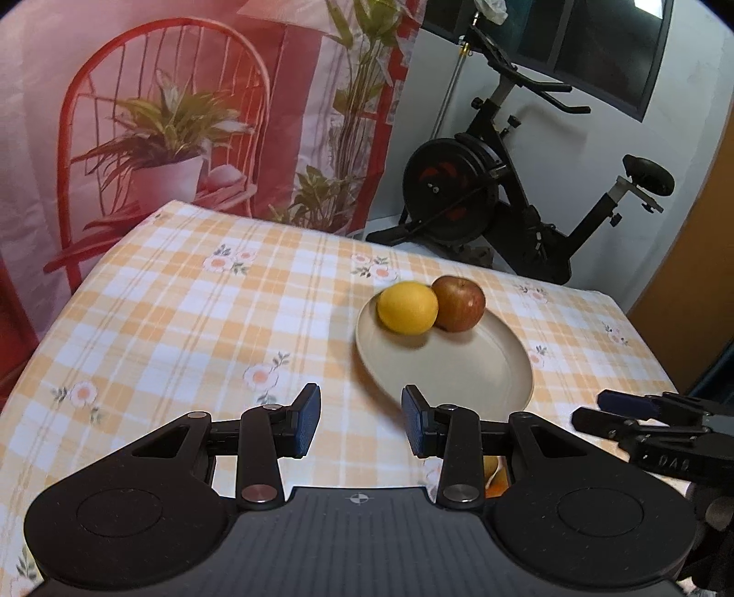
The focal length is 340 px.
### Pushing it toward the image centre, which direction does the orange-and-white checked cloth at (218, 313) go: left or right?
right

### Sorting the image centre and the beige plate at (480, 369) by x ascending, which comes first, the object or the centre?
the centre

